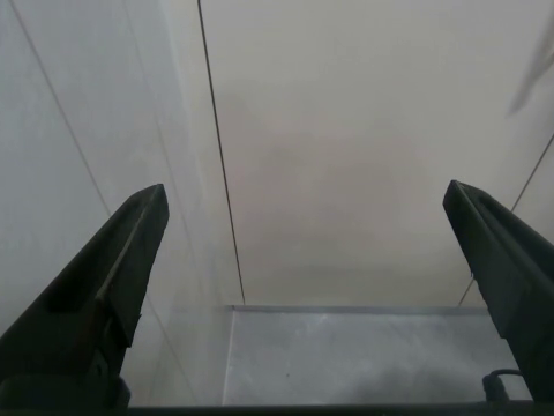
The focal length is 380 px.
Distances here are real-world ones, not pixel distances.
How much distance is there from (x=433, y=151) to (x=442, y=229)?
0.488 feet

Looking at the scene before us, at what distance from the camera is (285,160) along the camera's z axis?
45.5 centimetres

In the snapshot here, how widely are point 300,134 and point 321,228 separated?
16.5cm

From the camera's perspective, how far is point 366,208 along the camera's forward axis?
0.51m

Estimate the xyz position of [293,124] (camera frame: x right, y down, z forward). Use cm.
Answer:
(1.9, -9.3, 42.0)

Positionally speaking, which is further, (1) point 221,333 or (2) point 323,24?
(1) point 221,333

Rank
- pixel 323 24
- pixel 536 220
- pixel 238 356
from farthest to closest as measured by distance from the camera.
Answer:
pixel 238 356 → pixel 536 220 → pixel 323 24

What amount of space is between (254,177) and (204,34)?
177 mm

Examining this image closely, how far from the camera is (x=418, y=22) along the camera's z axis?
13.48 inches

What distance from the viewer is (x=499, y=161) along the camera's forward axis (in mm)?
452

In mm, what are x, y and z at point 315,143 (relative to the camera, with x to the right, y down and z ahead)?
(45, -74, 438)

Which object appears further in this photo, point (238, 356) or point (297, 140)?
point (238, 356)

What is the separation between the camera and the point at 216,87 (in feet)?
1.29

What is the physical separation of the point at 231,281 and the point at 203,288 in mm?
141

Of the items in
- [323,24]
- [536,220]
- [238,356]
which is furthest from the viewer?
[238,356]

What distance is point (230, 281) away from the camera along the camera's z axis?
0.65 m

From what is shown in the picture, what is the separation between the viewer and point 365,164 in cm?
45.9

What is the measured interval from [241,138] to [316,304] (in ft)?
1.29

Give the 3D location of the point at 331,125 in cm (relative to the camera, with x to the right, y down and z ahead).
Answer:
(6.1, -9.2, 42.0)

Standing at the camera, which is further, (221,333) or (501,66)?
(221,333)

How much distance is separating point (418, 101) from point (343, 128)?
83 mm

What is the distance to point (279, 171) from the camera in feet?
1.54

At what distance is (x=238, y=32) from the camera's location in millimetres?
355
